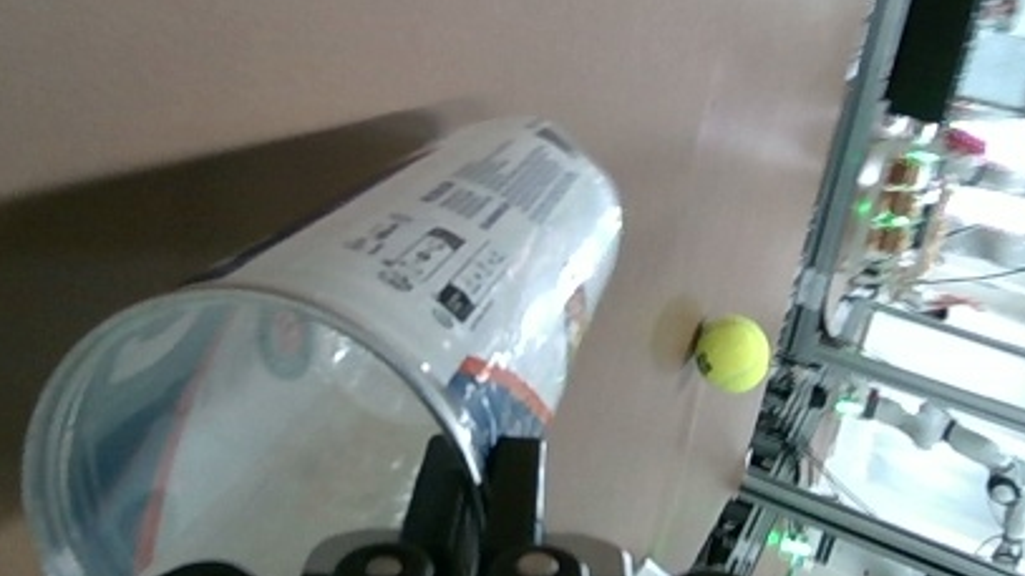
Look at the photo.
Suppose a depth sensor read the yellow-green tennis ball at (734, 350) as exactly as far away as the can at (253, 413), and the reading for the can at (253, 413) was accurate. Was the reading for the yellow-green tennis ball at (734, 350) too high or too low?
too low
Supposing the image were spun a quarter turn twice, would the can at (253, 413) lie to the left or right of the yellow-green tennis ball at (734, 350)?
right
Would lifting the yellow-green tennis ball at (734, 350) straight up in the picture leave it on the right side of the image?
yes
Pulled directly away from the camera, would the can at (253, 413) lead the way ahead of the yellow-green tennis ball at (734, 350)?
no
